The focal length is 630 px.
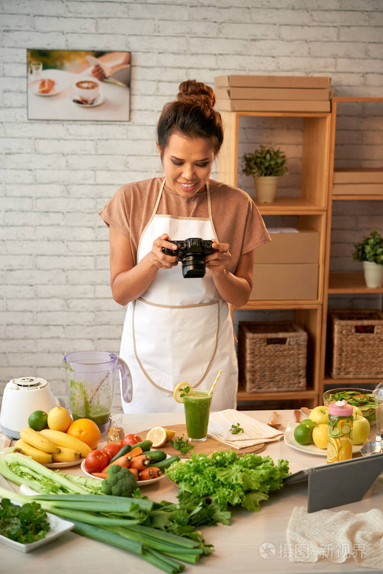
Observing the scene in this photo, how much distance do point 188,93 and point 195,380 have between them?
980mm

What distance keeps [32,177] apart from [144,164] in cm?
64

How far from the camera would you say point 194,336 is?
223 centimetres

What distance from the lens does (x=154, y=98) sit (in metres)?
3.60

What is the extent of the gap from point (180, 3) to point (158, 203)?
6.00 feet

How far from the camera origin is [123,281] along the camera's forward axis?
214 cm

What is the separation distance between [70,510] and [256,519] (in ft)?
1.30

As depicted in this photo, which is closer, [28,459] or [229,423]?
[28,459]

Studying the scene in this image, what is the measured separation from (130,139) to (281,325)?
1.40 meters

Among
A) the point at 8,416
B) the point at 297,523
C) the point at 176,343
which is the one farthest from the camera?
the point at 176,343

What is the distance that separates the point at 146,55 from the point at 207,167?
5.80 ft

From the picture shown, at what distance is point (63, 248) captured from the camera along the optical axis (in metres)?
3.71

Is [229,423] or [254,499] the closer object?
[254,499]

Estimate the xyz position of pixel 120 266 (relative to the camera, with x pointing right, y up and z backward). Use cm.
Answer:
(-24, 7, -219)

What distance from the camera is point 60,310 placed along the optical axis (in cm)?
376

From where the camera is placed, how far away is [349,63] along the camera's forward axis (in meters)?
3.63

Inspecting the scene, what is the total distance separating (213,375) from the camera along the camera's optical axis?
2.25m

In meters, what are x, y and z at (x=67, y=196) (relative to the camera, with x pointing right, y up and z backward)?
(-0.72, 0.53, -3.66)

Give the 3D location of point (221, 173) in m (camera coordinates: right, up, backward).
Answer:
(0.17, 0.65, -3.60)

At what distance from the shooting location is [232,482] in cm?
135

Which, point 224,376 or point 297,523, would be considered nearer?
point 297,523

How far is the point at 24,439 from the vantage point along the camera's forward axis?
1607 mm

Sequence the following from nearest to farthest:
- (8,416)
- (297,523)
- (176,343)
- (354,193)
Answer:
1. (297,523)
2. (8,416)
3. (176,343)
4. (354,193)
